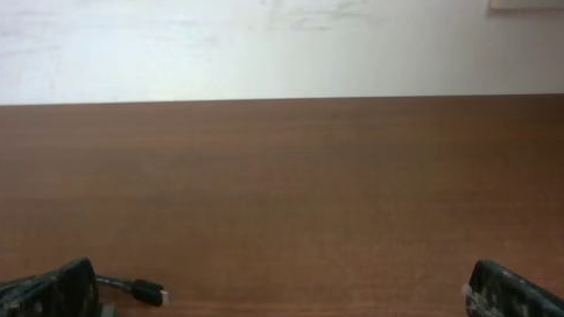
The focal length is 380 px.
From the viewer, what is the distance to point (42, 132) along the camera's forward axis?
53.5 centimetres

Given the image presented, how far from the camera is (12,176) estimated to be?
44.1cm

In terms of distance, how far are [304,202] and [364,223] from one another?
0.064 m

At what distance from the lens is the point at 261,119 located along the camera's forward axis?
0.558 m

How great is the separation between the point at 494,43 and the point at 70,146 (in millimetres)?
637

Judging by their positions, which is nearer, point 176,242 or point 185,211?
point 176,242

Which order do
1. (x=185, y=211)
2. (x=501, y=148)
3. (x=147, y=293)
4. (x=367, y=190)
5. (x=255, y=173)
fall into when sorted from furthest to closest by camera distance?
1. (x=501, y=148)
2. (x=255, y=173)
3. (x=367, y=190)
4. (x=185, y=211)
5. (x=147, y=293)

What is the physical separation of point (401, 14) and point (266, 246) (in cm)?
41.1

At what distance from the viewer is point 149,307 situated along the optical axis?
0.288 m

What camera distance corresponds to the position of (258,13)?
55.0cm

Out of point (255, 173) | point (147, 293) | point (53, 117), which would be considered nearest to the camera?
point (147, 293)

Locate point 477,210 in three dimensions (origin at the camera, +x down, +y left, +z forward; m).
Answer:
(0.052, -0.194, 0.377)

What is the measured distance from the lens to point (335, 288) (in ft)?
0.984

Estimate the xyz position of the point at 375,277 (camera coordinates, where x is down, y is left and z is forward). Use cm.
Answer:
(9.6, -7.6, 30.8)

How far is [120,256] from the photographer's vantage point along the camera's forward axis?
331 millimetres

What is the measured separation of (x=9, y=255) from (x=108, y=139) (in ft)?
0.699

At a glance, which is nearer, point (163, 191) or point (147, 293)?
point (147, 293)

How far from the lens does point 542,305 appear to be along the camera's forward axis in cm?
7.0

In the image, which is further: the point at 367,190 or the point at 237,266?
the point at 367,190

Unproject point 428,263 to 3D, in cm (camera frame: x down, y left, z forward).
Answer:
(8.8, -12.3, 31.9)

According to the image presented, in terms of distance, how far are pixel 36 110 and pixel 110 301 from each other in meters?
0.443

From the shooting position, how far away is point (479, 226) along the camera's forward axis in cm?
35.7

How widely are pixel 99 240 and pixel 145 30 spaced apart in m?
0.343
